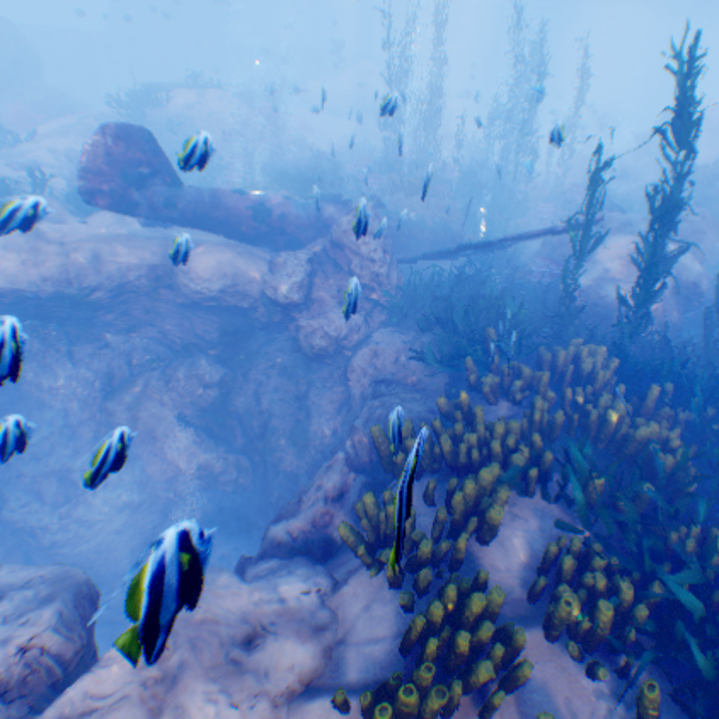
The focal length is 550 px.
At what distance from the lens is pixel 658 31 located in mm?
56344

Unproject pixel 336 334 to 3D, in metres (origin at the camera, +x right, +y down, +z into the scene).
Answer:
(-0.44, -0.57, 11.80)

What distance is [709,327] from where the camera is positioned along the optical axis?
33.0 feet

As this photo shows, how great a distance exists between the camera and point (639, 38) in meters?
64.1

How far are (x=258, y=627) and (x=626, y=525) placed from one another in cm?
377

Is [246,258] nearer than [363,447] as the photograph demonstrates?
No

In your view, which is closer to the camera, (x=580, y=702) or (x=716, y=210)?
(x=580, y=702)

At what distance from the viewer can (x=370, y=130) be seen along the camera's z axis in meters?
39.3

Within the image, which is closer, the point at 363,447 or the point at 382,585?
the point at 382,585

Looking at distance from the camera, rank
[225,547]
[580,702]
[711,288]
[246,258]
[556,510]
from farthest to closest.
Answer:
[225,547]
[711,288]
[246,258]
[556,510]
[580,702]

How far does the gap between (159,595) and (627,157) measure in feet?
123

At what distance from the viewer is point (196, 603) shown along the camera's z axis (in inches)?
121

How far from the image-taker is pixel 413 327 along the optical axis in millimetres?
11792

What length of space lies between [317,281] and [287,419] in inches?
125

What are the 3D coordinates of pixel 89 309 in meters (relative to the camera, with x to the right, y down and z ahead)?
(-6.28, -1.24, 13.47)

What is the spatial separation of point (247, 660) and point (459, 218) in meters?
16.6

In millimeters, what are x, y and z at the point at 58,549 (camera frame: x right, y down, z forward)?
(-6824, 4301, 13610)

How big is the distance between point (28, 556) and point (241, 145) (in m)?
19.6

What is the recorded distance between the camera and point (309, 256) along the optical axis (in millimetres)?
12352

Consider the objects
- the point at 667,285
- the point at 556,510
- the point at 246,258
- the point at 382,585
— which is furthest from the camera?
the point at 246,258

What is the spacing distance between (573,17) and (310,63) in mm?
29094

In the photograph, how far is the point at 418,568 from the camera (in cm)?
537

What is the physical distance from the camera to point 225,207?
12.7 meters
